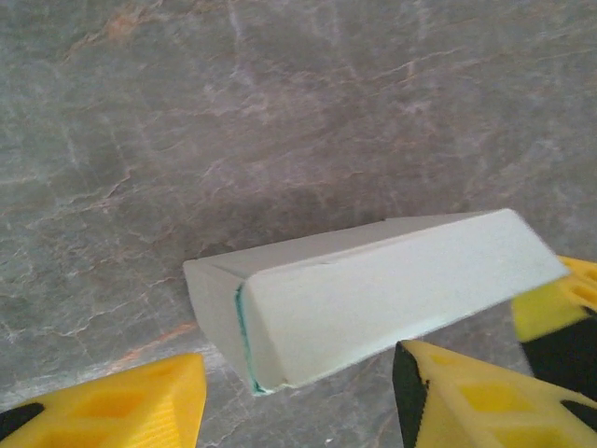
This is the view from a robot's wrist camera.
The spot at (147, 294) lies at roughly 21 cm from the camera.
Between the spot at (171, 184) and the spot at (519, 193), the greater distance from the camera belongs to the spot at (519, 193).
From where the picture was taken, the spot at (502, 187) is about 34 cm away.
